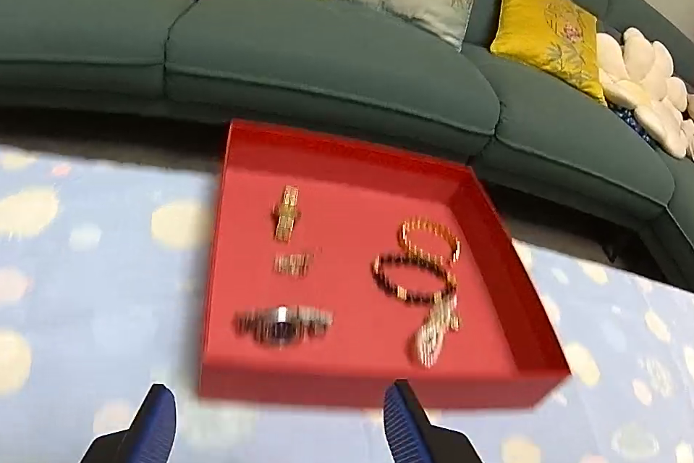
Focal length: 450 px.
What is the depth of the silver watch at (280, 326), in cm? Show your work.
Actual size: about 6.2 cm
Endpoints: (237, 326), (331, 326)
Apparent size = 331 - 237 = 94 px
Distance = focal length * actual size / apparent size = 450 * 6.2 / 94 = 29.7 cm
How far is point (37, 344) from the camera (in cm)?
24.3
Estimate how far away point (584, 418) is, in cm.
28.6
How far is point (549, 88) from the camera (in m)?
0.93
